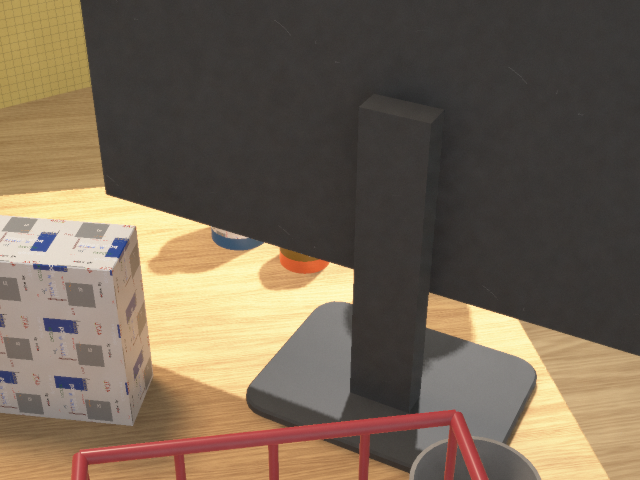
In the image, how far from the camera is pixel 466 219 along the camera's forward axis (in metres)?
0.727

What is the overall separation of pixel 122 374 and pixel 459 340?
30.9cm

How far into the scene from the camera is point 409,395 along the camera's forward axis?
0.808 meters

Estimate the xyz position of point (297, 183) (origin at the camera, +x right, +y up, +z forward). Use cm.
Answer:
(-1.8, 4.6, 78.7)

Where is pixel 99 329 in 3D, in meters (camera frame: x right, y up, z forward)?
(-0.172, -0.070, 0.763)

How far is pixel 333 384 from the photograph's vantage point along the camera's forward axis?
84.8 centimetres

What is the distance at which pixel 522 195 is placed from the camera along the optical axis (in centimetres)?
69.5

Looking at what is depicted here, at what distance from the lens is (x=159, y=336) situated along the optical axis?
917 mm

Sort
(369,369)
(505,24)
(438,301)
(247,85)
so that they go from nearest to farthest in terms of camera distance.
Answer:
1. (505,24)
2. (247,85)
3. (369,369)
4. (438,301)

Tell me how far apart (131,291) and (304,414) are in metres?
0.177

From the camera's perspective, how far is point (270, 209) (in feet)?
2.674

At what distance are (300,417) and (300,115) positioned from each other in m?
0.252

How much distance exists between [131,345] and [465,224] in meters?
0.287

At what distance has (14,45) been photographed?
10.667ft

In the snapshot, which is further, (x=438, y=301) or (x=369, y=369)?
(x=438, y=301)

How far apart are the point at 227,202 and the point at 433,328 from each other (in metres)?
0.240

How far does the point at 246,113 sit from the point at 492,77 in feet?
0.689

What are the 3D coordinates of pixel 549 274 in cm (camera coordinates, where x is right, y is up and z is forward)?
(16.9, -2.5, 71.7)

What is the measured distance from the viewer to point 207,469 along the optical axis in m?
0.778

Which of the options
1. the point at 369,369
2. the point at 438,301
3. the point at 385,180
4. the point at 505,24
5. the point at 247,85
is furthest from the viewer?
the point at 438,301

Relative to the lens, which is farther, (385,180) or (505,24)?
(385,180)

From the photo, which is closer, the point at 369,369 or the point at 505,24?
the point at 505,24

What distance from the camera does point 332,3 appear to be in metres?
0.690
